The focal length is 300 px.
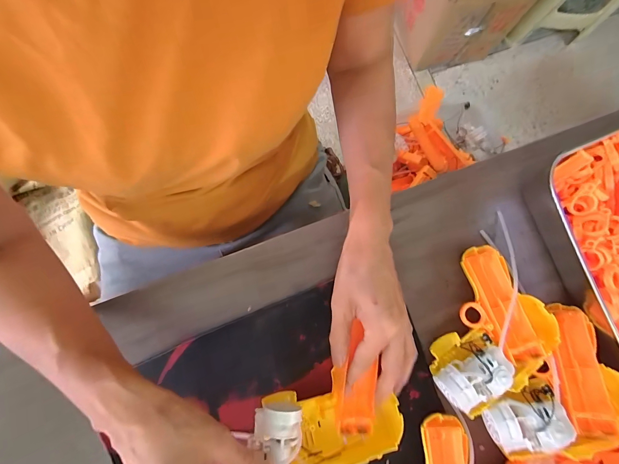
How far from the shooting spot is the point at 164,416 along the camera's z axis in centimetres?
20.0

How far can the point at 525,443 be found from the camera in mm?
273

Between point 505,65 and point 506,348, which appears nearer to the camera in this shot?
point 506,348

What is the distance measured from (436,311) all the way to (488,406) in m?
0.094

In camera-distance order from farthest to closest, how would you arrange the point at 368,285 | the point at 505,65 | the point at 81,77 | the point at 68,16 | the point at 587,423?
the point at 505,65
the point at 587,423
the point at 368,285
the point at 81,77
the point at 68,16

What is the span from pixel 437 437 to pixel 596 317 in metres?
0.200

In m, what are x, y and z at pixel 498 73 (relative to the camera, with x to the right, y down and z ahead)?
(0.786, -0.656, 1.243)

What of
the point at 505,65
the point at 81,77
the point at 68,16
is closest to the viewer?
the point at 68,16

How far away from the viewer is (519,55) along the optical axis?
1.252 meters

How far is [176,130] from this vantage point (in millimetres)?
208

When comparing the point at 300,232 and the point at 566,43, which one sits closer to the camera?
the point at 300,232

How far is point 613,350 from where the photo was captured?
0.285 m

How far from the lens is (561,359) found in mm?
303

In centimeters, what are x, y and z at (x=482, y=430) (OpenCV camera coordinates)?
(17.8, 20.4, 30.8)

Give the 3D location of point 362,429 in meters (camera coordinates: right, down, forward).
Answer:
(0.047, 0.175, 0.265)

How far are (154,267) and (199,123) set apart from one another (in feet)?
0.927

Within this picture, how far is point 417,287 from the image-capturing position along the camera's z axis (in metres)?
0.326

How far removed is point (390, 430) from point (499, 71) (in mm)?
1472

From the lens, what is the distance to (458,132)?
0.629 m

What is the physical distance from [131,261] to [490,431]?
1.533 ft

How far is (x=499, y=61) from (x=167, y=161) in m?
1.516

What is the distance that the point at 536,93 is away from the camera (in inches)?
48.69
